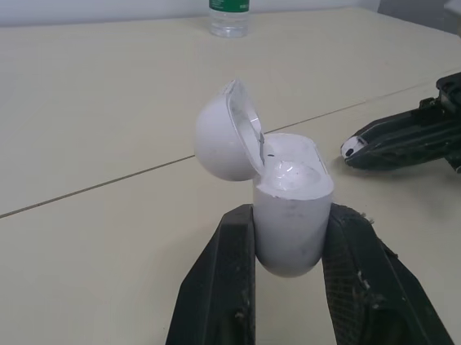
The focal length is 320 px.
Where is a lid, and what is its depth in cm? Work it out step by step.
Pixel: (229, 140)
Opposite edges: (229, 83), (229, 179)
Size in pixels = 179 - 83 = 96 px
Actual size ≈ 2.5 cm
Depth = focal length · actual size / size in pixels = 320 · 2.5 / 96 = 8.3 cm
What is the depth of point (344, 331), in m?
0.070
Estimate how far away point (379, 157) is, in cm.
21.7
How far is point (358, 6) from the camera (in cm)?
81.5
